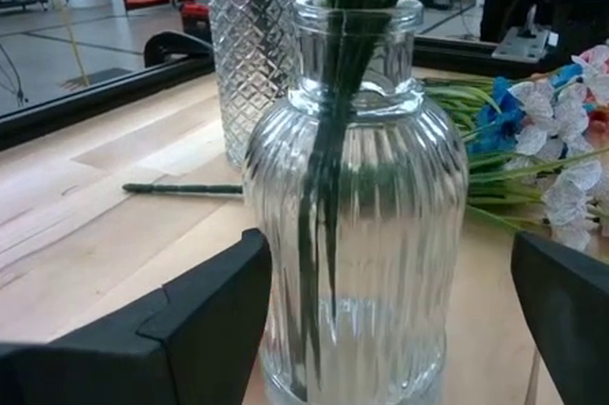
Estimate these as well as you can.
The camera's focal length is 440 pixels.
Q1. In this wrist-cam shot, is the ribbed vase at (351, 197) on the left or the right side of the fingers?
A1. left

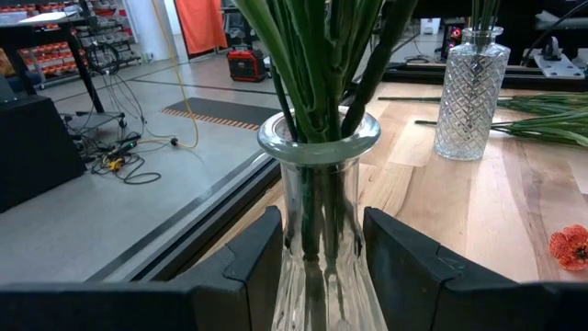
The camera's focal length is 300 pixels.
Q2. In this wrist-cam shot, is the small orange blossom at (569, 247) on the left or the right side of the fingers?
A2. right

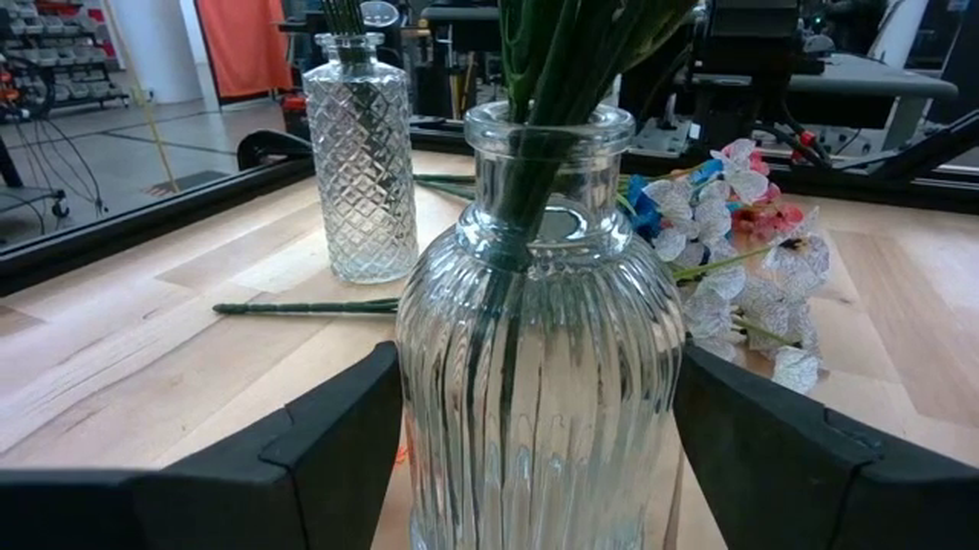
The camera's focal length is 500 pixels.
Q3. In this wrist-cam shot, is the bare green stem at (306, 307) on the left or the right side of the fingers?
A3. left

